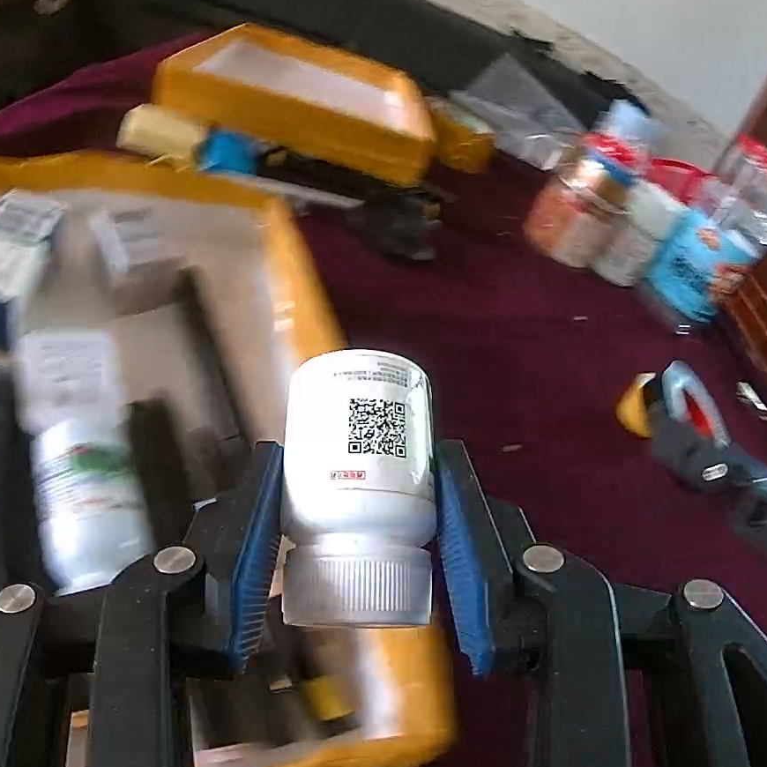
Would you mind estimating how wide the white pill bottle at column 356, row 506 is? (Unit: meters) 0.030m
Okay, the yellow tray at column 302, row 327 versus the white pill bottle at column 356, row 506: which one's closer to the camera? the white pill bottle
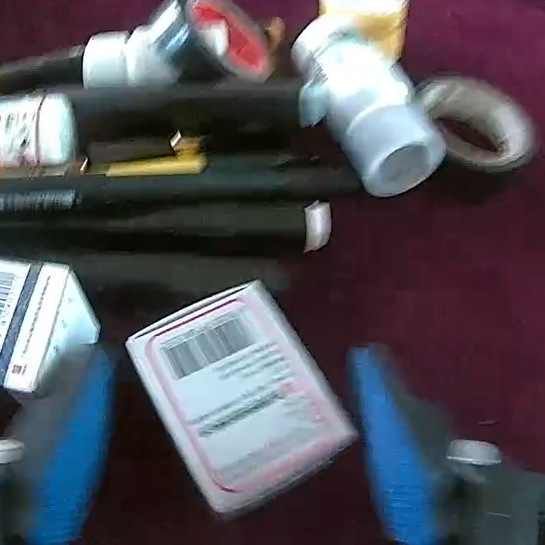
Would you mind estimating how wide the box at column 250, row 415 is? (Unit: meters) 0.036m
